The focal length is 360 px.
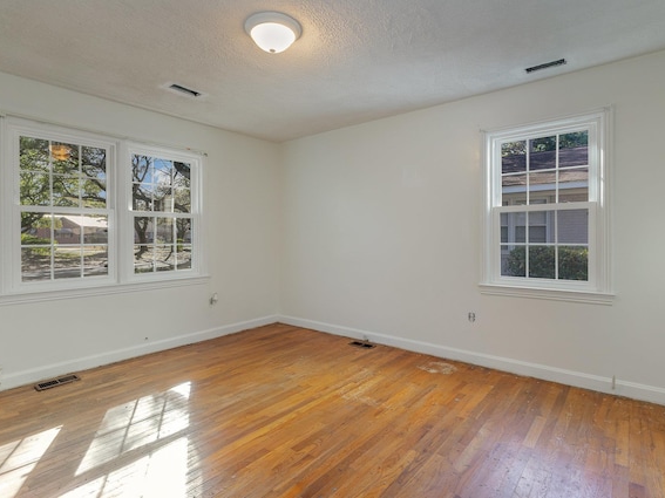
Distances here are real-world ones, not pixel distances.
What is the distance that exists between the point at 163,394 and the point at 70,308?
1.40 meters

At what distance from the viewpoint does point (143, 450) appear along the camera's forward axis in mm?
2182

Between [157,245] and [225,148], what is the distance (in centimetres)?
159

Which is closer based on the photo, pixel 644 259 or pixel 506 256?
pixel 644 259

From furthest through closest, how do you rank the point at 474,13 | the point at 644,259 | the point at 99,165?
the point at 99,165, the point at 644,259, the point at 474,13

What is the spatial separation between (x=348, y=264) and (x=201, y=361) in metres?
2.17

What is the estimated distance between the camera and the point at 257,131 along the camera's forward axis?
16.1 feet

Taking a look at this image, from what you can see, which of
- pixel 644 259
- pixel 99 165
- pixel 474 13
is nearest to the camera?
pixel 474 13

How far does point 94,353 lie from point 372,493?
317cm

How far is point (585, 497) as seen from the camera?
1857mm

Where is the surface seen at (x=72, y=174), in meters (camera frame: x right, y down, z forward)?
(-2.61, -0.75, 3.50)

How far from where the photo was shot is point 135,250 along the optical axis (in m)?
3.98

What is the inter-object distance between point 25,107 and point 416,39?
3436 mm

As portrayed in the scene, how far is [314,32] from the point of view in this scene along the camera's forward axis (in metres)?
2.51

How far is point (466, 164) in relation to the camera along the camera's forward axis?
3821 millimetres

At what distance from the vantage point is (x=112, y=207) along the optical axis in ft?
12.3

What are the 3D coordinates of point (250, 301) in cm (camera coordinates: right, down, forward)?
(-121, 77, 519)

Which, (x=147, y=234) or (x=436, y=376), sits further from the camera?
(x=147, y=234)

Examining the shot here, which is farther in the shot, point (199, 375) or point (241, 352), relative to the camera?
point (241, 352)

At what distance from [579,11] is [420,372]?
121 inches

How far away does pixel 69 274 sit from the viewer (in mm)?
3506

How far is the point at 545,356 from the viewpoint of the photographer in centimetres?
339

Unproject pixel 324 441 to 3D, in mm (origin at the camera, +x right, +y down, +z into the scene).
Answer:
(-56, 1247, 2314)
